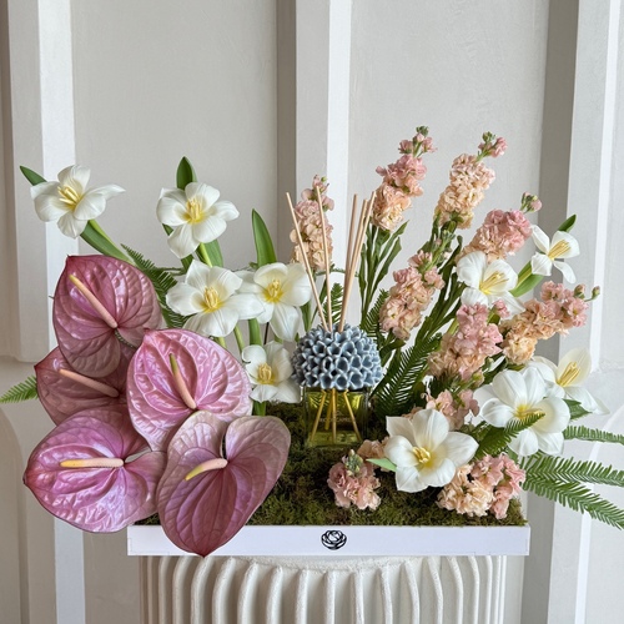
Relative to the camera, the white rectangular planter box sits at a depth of 1.46 metres.
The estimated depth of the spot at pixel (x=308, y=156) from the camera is 1.87 metres.
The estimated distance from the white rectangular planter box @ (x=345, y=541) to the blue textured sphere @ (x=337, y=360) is 0.21 metres.
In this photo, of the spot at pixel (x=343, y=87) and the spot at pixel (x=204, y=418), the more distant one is the spot at pixel (x=343, y=87).
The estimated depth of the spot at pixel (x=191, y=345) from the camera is 1.42 metres.
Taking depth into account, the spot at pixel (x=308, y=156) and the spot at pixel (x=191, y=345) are 0.54 metres apart.
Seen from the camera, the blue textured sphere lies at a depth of 1.47 metres.
